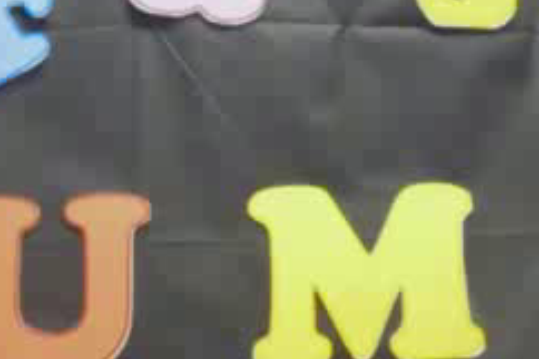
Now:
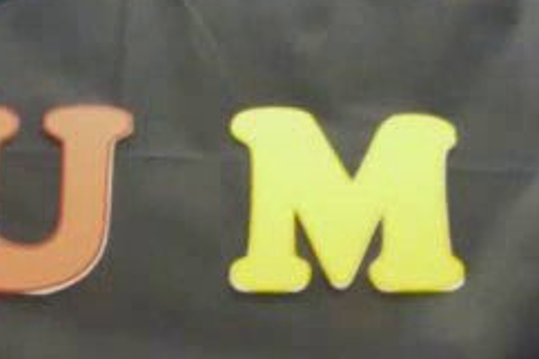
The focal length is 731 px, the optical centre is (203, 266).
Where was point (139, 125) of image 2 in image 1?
[157, 211]
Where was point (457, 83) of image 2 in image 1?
[472, 146]
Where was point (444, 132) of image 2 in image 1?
[460, 199]
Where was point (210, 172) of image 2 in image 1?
[229, 254]
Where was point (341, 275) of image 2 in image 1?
[363, 348]
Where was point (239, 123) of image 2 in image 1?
[256, 203]
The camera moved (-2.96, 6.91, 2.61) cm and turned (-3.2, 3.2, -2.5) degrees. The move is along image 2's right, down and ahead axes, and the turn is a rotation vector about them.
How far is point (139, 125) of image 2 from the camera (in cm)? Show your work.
In image 1: (157, 211)
Lens distortion: too large to triangulate
Estimated depth ≈ 101.6 cm
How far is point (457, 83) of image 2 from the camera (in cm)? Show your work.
In image 1: (472, 146)
Lens distortion: too large to triangulate
Estimated depth ≈ 107.3 cm
